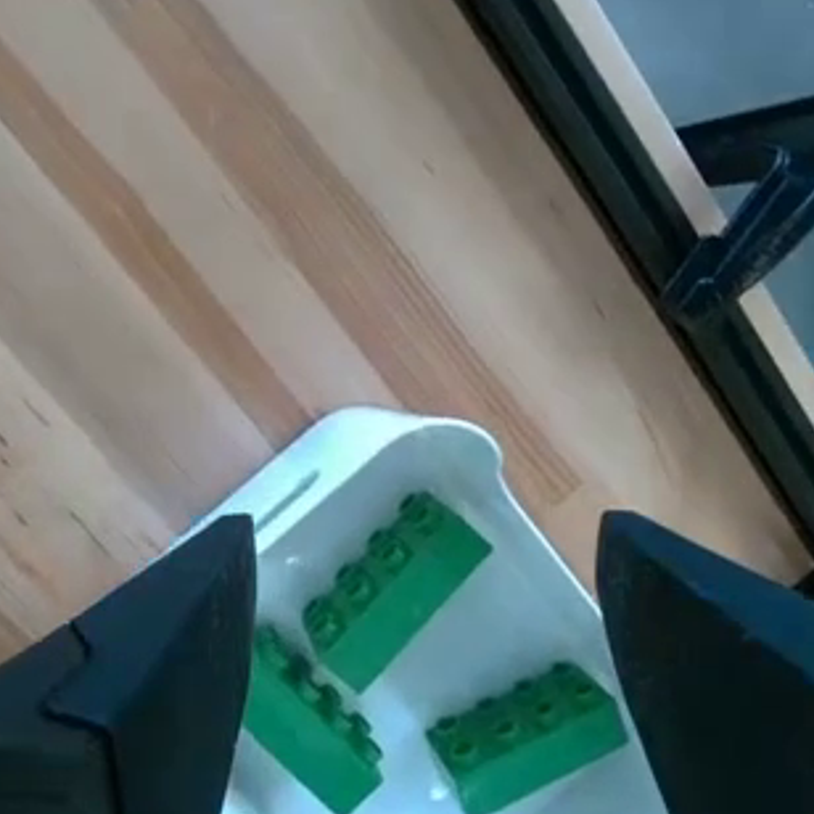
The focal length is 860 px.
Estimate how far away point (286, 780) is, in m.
0.312
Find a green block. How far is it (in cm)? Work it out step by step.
Position in the image: (366, 619)
Edge pixels: (323, 663), (456, 516)
Span in pixels = sqrt((456 - 323)^2 + (663 - 516)^2) = 198 px
True span: about 6.4 cm
Depth = focal length * true span / span in pixels = 860 * 6.4 / 198 = 27.8 cm
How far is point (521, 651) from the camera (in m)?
0.325
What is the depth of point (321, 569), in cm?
30.2
